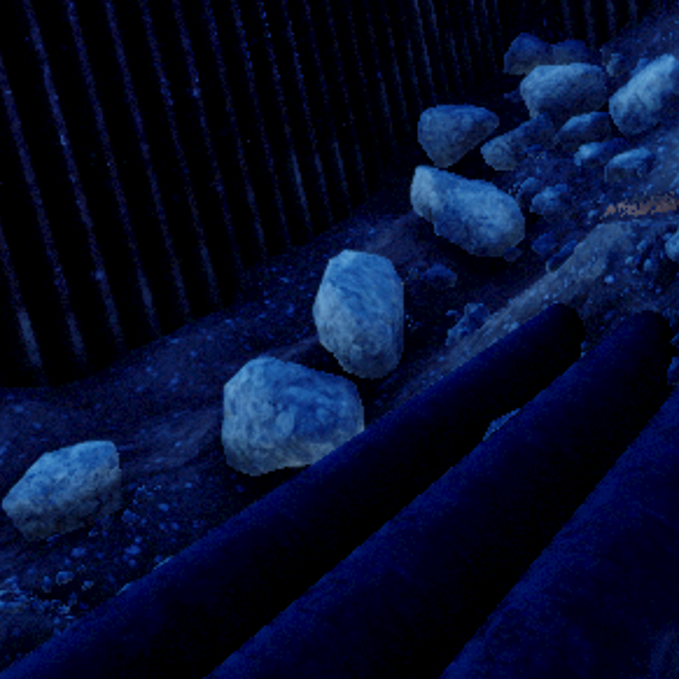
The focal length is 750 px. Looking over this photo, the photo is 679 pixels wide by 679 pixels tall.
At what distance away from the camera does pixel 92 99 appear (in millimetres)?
8980

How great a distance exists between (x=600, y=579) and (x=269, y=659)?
1.21 meters

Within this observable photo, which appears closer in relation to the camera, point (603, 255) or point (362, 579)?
point (362, 579)

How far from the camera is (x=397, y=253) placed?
977 centimetres

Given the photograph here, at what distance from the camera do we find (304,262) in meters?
10.9

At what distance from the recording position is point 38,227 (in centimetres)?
863

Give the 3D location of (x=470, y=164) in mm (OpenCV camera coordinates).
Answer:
(2328, -3104, 12652)

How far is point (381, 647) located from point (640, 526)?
44.1 inches

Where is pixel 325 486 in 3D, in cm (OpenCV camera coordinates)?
(-5, 75, 406)

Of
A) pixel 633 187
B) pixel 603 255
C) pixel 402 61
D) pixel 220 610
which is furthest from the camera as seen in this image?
pixel 402 61

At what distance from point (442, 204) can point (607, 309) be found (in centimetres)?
440

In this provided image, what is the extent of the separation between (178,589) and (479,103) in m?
13.1

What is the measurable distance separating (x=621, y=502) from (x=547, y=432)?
36.0 inches

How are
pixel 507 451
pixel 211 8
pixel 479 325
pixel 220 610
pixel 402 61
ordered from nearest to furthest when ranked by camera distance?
pixel 220 610
pixel 507 451
pixel 479 325
pixel 211 8
pixel 402 61

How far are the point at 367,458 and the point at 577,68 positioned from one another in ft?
34.6

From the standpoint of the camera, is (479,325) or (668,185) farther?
(668,185)

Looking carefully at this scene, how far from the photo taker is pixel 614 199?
377 inches

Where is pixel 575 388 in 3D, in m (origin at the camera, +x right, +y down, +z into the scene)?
(1.44, 0.28, 4.45)

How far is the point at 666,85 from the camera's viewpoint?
10596mm

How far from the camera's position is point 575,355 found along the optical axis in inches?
226

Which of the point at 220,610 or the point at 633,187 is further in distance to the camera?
the point at 633,187

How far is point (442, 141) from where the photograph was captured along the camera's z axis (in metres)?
12.5

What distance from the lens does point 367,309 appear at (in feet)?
25.4
